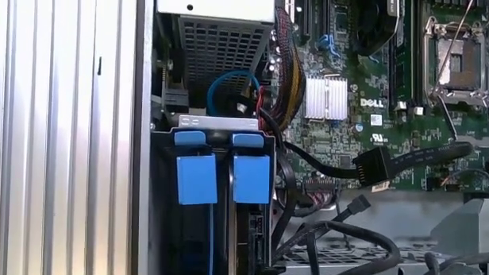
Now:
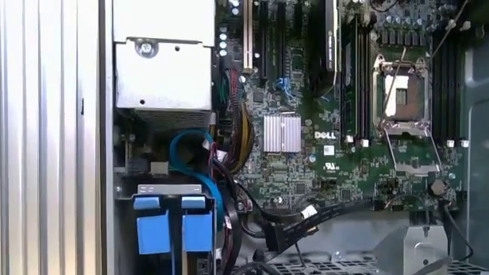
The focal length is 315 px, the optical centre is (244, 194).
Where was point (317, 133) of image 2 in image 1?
[363, 101]
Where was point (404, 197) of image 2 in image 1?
[459, 175]
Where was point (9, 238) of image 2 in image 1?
[9, 211]
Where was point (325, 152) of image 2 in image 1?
[372, 122]
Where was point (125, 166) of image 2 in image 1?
[162, 97]
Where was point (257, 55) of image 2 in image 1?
[299, 9]
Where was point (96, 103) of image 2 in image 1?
[115, 61]
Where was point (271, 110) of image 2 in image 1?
[312, 73]
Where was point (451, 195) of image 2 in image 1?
out of view
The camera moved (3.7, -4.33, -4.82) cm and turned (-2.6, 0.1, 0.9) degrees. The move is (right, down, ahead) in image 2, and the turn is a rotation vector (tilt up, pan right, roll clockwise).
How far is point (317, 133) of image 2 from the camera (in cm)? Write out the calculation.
Same point in image 1: (363, 101)
Lens distortion: small
With the camera's turn undone = (363, 101) rotated by (2.6, -0.1, -0.9) degrees = (363, 83)
Disparity in y = 83 − 133 = -50 px
Pixels from centre = 83 − 194 = -111 px
Depth = (focal length × move down − pixels from centre × move ahead) / disparity = (315 × (-4.33) − (-111) × (-4.82)) / (-50) = (-1363.95 − 535.02) / (-50) = -1898.97 / (-50) = 38.0 cm
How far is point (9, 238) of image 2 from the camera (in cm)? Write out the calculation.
Same point in image 1: (9, 211)
Lens distortion: small
With the camera's turn undone = (9, 211) rotated by (2.6, -0.1, -0.9) degrees = (9, 200)
Disparity in y = 200 − 238 = -38 px
Pixels from centre = 200 − 194 = 6 px
Depth = (focal length × move down − pixels from centre × move ahead) / disparity = (315 × (-4.33) − 6 × (-4.82)) / (-38) = (-1363.95 − (-28.92)) / (-38) = -1335.03 / (-38) = 35.1 cm
